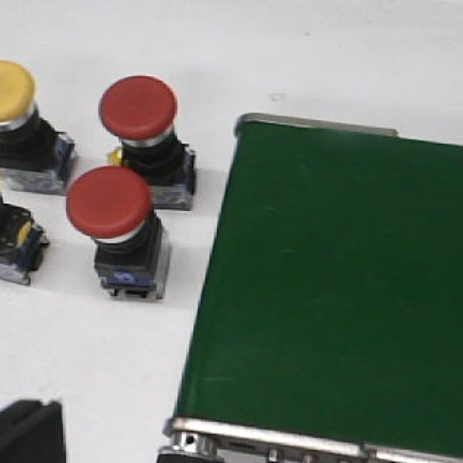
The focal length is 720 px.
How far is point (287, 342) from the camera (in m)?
0.306
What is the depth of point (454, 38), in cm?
46.9
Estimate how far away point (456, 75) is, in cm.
45.6
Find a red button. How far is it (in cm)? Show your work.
Position in the image: (138, 104)
Edge pixels: (100, 108), (176, 108)
Apparent span = 176 − 100 = 76 px
Actual span ≈ 3.7 cm
Distance = focal length × actual span ÷ apparent span = 720 × 3.7 ÷ 76 = 35.1 cm
